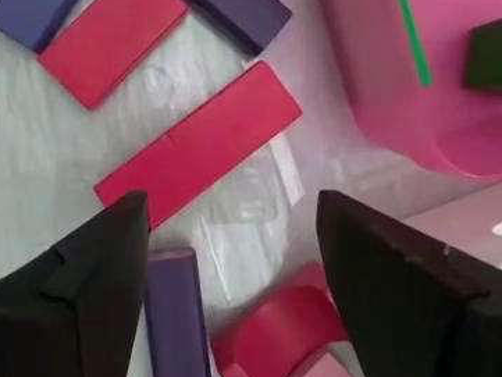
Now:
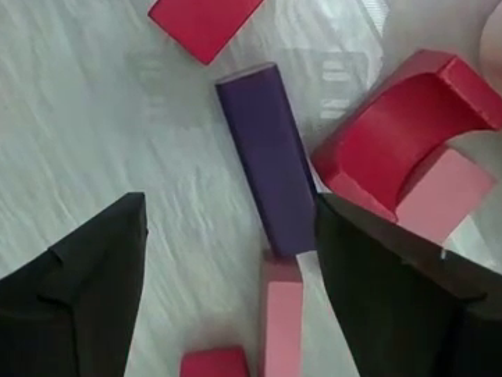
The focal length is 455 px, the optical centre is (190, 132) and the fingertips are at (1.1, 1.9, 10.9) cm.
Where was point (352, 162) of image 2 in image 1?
[246, 354]
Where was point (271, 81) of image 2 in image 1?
[188, 266]
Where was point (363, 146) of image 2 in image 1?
[257, 341]
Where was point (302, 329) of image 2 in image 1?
out of view
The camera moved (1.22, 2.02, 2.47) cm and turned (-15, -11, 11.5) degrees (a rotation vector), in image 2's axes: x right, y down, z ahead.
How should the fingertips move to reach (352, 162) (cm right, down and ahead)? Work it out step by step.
Same point in image 1: (246, 354)
Lens distortion: small
Corrected for the turn = (246, 354) rotated by (15, 11, -11.5) degrees = (360, 205)
Shift in y = 205 - 162 = 43 px
Pixels from centre = 205 - 132 = 73 px
Depth = (focal length * move down - pixels from centre * move ahead) / shift = (455 * 2.02 - 73 * 2.47) / 43 = (919.1 - 180.31) / 43 = 738.79 / 43 = 17.2 cm
Right of the camera = (x - centre x) * depth / focal length = (352 - 190) * 17.2 / 455 = 6.1 cm
Down from the camera = (y - centre y) * depth / focal length = (162 - 132) * 17.2 / 455 = 1.1 cm
Offset = (right, down, depth) - fingertips = (6.1, 1.1, 17.2) - (1.1, 1.9, 10.9) = (5.0, -0.8, 6.3) cm
Would the fingertips close on that exact spot? no
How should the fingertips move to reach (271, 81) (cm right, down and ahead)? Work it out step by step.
Same point in image 1: (188, 266)
Lens distortion: small
Corrected for the turn = (188, 266) rotated by (15, 11, -11.5) degrees = (289, 134)
Shift in y = 134 - 81 = 53 px
Pixels from centre = 134 - 132 = 2 px
Depth = (focal length * move down - pixels from centre * move ahead) / shift = (455 * 2.02 - 2 * 2.47) / 53 = (919.1 - 4.94) / 53 = 914.16 / 53 = 17.2 cm
Right of the camera = (x - centre x) * depth / focal length = (271 - 190) * 17.2 / 455 = 3.1 cm
Down from the camera = (y - centre y) * depth / focal length = (81 - 132) * 17.2 / 455 = -1.9 cm
Offset = (right, down, depth) - fingertips = (3.1, -1.9, 17.2) - (1.1, 1.9, 10.9) = (2.0, -3.8, 6.3) cm
Would the fingertips close on that exact spot? no
